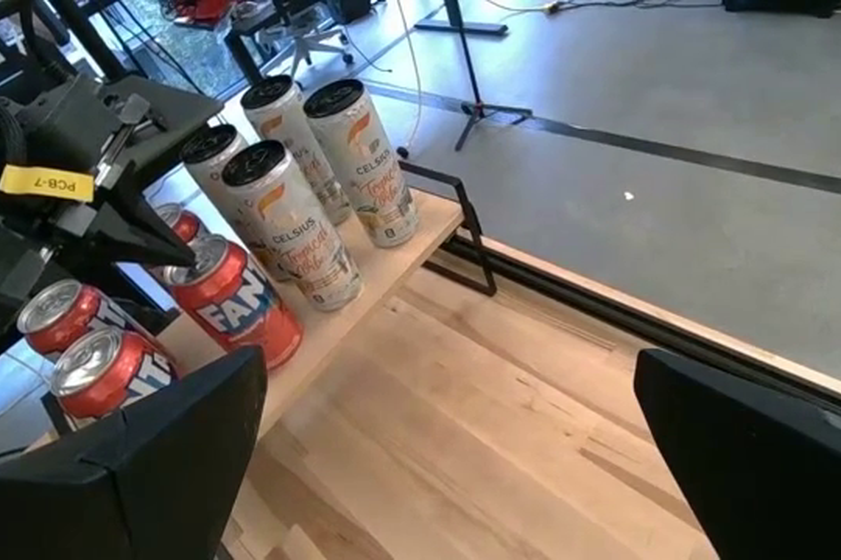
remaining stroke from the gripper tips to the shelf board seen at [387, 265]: 37 cm.
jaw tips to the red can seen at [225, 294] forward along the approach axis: 25 cm.
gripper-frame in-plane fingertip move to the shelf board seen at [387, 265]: Left: 4 cm; down: 10 cm.
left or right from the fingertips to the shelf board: Left.
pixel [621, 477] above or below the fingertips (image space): Below.
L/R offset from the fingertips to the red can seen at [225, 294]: Left: 15 cm.
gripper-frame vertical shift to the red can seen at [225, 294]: Down: 9 cm.
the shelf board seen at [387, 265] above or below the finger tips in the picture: Above.
